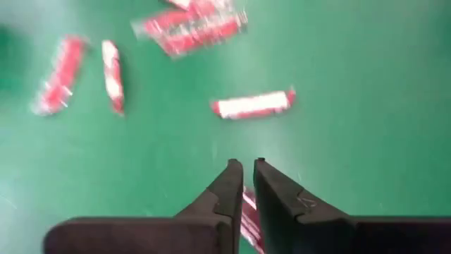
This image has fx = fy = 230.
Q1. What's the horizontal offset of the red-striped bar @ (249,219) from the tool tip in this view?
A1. Right 0.008m

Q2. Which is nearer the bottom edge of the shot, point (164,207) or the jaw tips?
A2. Point (164,207)

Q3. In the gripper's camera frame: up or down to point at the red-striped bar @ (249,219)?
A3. Down

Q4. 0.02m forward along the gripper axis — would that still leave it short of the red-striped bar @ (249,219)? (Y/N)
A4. Y

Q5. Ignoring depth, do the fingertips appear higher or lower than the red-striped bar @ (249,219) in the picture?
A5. Higher

